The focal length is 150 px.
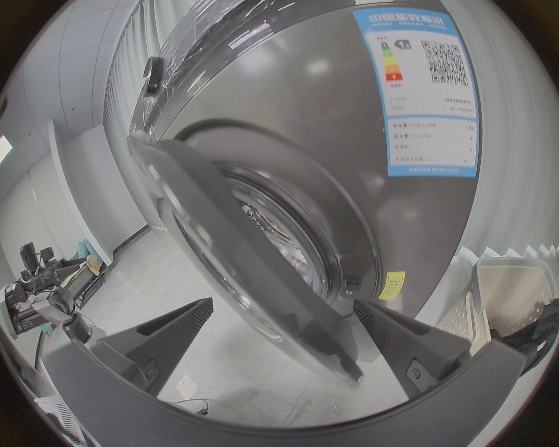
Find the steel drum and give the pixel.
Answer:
(285, 239)

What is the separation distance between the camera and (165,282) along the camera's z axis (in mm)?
1038

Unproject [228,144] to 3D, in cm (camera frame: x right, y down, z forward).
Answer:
(-5.3, -8.2, 14.3)

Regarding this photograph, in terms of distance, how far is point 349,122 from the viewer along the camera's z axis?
3.19 inches

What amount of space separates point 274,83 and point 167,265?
1.70m

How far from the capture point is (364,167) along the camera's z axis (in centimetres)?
9.3

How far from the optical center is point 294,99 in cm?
8.7

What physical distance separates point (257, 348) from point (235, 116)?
2.367 ft

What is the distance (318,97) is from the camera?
80mm

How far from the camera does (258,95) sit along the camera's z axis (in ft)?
0.31

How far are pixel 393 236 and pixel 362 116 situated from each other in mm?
95

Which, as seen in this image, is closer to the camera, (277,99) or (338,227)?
(277,99)

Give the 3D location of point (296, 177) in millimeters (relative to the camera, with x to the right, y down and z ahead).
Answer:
(14, -40, 130)

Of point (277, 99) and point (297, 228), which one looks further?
point (297, 228)

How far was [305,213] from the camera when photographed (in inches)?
5.93

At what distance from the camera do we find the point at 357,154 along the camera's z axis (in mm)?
91

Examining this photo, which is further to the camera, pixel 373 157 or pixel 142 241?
pixel 142 241

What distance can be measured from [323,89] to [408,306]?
0.24 meters
